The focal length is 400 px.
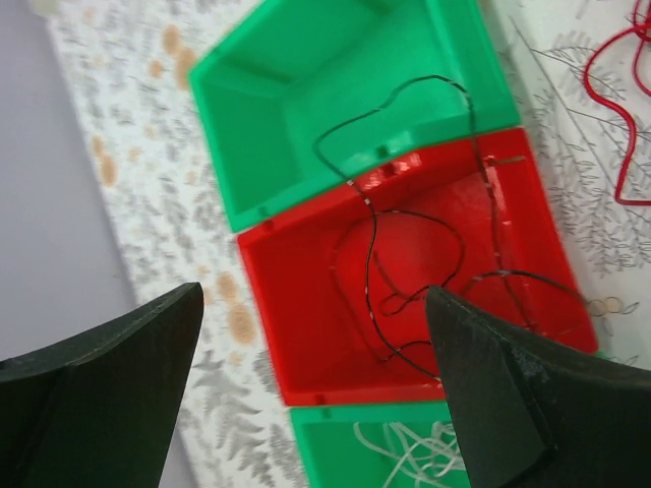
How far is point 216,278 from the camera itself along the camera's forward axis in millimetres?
413

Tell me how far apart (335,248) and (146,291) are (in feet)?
0.98

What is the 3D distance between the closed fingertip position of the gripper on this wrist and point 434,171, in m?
0.10

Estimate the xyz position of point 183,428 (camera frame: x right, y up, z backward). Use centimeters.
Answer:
(-16.6, -22.4, -49.0)

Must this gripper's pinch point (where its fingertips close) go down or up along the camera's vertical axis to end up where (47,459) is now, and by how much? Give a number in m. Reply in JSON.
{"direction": "down", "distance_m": 0.018}

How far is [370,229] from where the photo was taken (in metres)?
0.29

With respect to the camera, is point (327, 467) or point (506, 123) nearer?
point (506, 123)

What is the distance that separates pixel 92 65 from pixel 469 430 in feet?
1.95

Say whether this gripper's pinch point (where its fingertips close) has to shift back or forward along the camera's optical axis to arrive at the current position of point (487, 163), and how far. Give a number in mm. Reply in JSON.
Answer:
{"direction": "forward", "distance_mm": 48}

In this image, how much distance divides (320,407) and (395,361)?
59mm

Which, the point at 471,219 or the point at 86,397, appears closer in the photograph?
the point at 86,397

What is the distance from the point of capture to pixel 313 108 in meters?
0.31

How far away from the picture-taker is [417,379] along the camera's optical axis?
21.2 centimetres

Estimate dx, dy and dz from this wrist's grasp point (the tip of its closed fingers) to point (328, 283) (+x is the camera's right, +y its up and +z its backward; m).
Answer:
(0.010, -0.010, -0.163)

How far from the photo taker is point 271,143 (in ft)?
1.02

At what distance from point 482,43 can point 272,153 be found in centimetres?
16.4

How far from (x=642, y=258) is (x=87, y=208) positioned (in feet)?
1.88

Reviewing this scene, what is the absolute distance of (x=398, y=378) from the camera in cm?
22.3

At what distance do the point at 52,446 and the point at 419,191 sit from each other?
8.99 inches

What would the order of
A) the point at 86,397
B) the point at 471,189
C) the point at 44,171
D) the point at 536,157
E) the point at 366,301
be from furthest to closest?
the point at 44,171 > the point at 366,301 > the point at 471,189 > the point at 536,157 > the point at 86,397

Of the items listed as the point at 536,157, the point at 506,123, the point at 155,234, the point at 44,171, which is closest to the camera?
the point at 506,123

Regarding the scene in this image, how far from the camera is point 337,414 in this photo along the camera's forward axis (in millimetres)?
238

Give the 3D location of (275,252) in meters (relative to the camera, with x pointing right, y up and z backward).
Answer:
(-0.029, -0.003, -0.279)

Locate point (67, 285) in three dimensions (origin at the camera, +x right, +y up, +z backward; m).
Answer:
(-0.297, -0.045, -0.470)

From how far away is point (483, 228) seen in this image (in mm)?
247

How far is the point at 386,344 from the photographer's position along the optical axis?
29.7cm

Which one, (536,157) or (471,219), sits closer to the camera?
(536,157)
